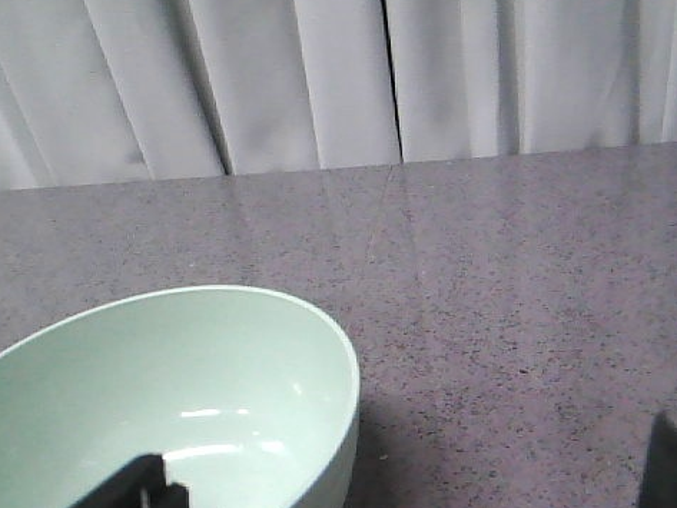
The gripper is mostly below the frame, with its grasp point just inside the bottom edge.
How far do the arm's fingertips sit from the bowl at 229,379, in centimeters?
Approximately 29.8 cm

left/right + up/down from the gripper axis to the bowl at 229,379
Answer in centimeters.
Left by 9.8 cm, then down by 10.8 cm

